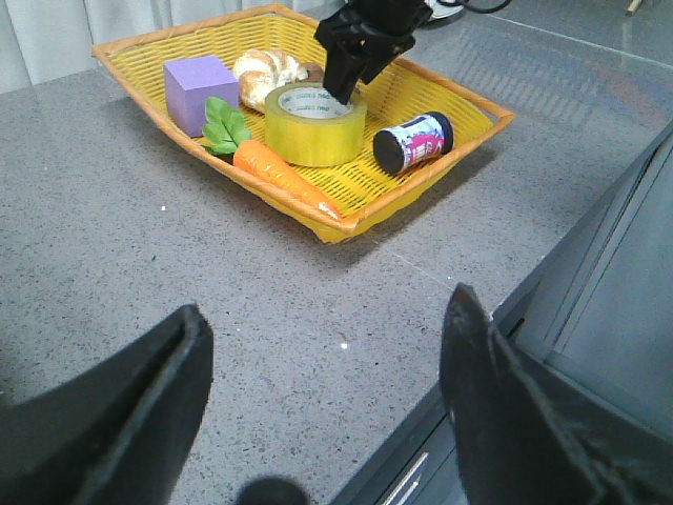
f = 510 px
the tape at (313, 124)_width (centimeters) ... 11
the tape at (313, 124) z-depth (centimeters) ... 52
